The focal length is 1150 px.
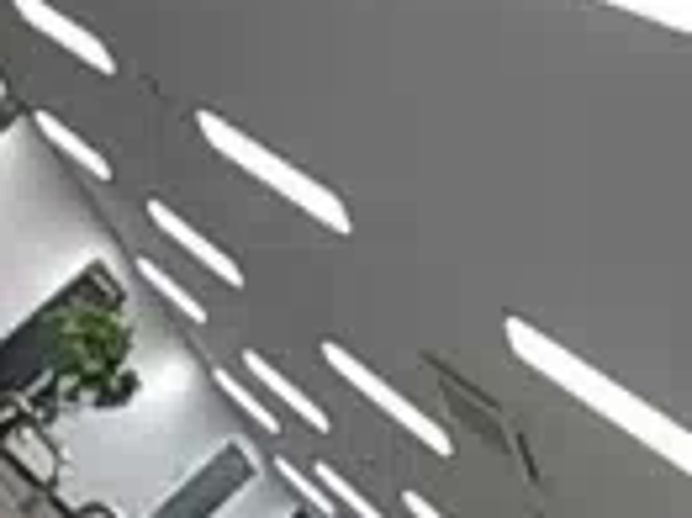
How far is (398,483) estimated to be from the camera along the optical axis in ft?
26.608

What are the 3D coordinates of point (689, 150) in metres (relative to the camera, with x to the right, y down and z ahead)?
(0.923, -0.293, 3.296)

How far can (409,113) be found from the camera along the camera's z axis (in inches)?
172.72

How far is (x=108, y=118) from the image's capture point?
302.68 inches

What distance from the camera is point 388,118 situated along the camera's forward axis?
4538 millimetres

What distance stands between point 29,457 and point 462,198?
478.0 cm

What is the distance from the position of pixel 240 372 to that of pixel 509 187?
524.5 cm

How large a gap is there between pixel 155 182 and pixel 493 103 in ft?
14.180

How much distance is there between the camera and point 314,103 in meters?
4.973

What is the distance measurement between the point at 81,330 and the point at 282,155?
3297 millimetres

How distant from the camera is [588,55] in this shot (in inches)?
131.09

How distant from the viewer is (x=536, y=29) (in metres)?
3.422

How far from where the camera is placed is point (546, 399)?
17.396ft

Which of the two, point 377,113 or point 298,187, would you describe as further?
point 298,187

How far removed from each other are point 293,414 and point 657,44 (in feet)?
20.289

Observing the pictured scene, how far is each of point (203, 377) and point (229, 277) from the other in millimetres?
1583

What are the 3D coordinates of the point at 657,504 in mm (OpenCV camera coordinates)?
(1343, 1082, 5189)

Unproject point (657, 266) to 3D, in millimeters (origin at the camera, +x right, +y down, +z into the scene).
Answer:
(978, 30, 3825)

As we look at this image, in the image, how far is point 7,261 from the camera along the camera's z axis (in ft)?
29.394
